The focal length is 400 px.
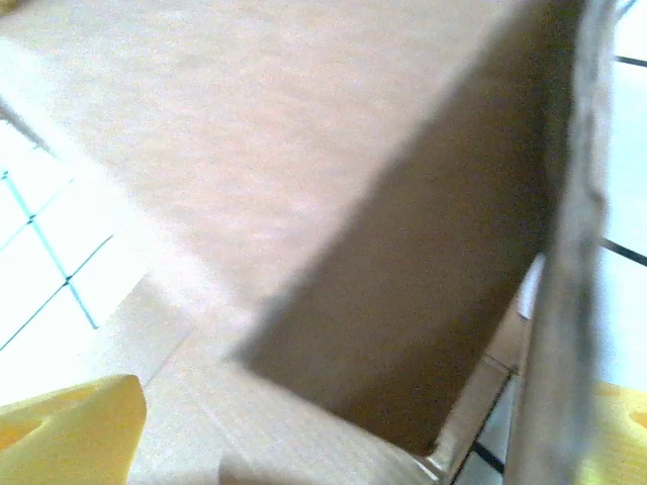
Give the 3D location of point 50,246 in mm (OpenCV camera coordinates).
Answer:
(-216, -1, 312)

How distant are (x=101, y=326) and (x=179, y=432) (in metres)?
0.096

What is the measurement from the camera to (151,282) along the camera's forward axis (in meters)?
0.253

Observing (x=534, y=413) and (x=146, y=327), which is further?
(x=146, y=327)

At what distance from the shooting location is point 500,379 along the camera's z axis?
158 millimetres

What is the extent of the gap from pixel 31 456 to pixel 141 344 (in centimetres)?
18.5

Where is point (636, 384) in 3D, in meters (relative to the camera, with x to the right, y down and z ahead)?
(0.113, 0.050, 0.142)

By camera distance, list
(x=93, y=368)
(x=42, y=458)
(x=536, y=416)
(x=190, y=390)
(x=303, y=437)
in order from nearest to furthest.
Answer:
(x=42, y=458) → (x=536, y=416) → (x=303, y=437) → (x=190, y=390) → (x=93, y=368)

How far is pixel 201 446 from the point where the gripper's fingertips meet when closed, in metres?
0.130

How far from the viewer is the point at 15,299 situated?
29.6 centimetres

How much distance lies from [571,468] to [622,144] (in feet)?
0.554

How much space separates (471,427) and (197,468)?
0.412ft

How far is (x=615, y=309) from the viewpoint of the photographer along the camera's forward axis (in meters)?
0.155

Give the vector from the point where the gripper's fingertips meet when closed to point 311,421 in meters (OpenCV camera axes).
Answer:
(-0.007, 0.044, 0.084)

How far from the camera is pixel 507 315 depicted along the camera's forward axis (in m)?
0.168

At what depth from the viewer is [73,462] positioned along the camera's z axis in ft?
0.228

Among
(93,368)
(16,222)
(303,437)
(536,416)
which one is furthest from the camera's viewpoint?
(16,222)

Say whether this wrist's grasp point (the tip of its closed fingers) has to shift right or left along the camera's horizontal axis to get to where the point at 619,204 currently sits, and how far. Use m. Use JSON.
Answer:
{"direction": "right", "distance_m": 0.127}

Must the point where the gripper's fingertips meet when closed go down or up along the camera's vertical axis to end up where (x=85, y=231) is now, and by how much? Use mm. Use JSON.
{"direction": "up", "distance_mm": 46}

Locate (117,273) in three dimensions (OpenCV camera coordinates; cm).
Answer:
(-13.9, 1.8, 26.9)

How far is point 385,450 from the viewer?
161 millimetres

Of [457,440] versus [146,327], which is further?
[146,327]

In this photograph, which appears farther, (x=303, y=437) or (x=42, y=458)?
(x=303, y=437)

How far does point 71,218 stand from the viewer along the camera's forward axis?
0.319m

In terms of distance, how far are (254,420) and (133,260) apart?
145mm

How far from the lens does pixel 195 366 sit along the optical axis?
213mm
